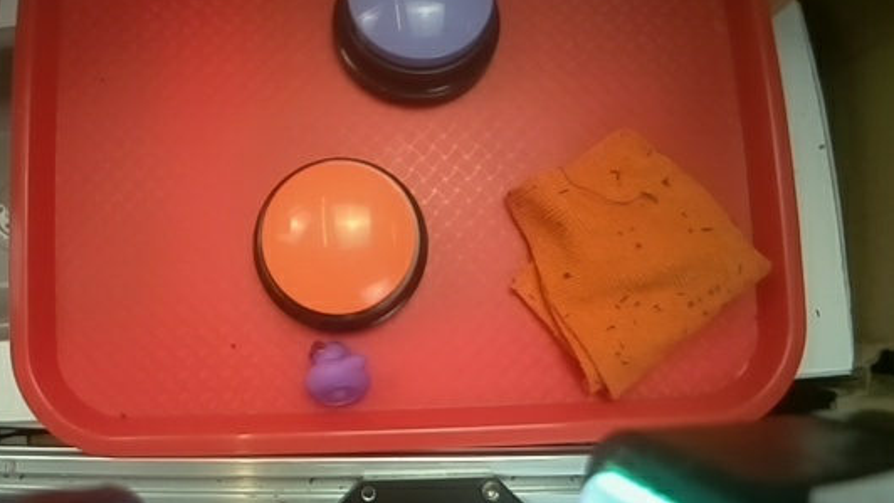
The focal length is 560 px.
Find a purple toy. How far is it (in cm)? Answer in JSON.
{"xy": [336, 377], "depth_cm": 26.4}
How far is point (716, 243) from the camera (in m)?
0.266
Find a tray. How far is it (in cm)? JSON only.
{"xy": [54, 212], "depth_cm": 28.2}
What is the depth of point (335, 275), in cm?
25.7
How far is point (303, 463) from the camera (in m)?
0.277
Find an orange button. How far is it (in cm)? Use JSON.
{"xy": [340, 241], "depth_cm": 25.7}
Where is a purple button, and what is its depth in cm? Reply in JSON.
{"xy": [420, 4], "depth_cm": 26.1}
